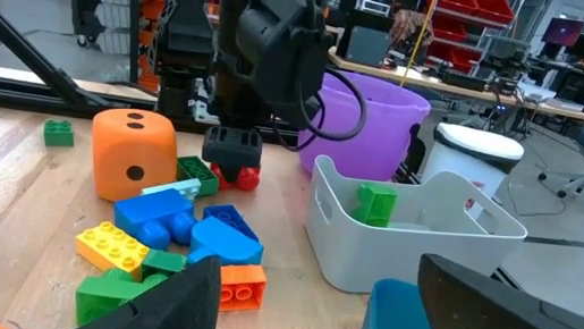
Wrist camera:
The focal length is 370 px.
Looking down from my wrist, is the small green brick at (163,262) off to my left?
Yep.
How deep is the small green brick at (163,262) relative to the fingertips, in the gripper's pointing direction (millimeters)? Just the number.
156
